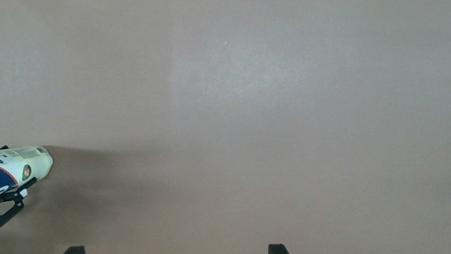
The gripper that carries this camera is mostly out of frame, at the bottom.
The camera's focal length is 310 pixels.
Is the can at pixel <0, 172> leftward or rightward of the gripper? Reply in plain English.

Left, that's it.

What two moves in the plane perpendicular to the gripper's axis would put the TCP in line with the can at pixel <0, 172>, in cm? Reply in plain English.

It's 28.5 cm left and 2.8 cm down.

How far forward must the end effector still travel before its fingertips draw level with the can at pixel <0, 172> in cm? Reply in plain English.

30.2 cm forward.

